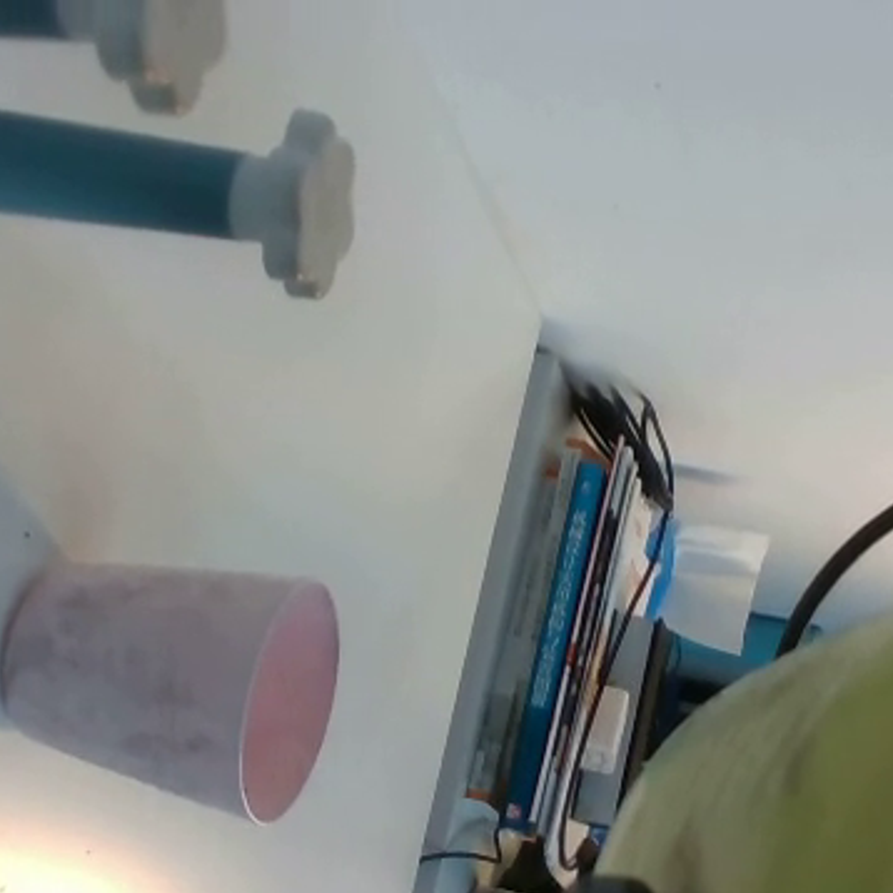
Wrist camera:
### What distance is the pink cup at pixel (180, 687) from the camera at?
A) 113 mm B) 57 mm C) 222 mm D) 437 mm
D

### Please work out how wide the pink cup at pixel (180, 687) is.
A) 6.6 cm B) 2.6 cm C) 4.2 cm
A

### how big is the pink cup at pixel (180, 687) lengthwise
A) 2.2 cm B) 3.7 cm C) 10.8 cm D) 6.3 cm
C

